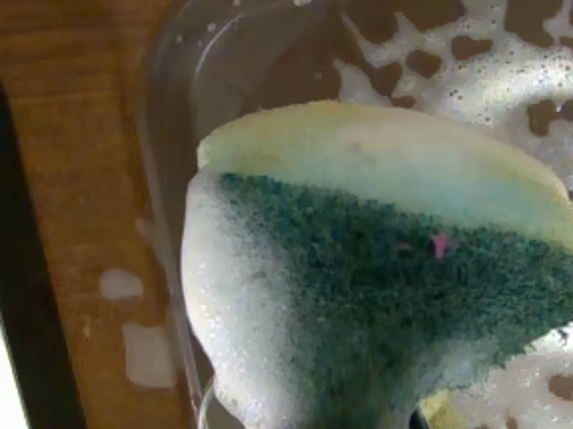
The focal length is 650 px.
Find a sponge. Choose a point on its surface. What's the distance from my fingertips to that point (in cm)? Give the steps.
Where the fingertips would meet: pixel (352, 414), depth ≈ 9.5 cm
Sponge: pixel (382, 256), depth ≈ 7.4 cm
Forward = object depth - fingertip depth = 7.4 - 9.5 = -2.1 cm
Right of the fingertips ≈ 0.4 cm
Down from the fingertips ≈ -2.6 cm
Straight-line distance = √(forward² + right² + down²) = √((-2.1)² + 0.4² + (-2.6)²) = 3.4 cm
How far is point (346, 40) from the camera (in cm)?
21.0
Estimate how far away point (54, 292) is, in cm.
23.4
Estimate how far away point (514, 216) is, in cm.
7.7
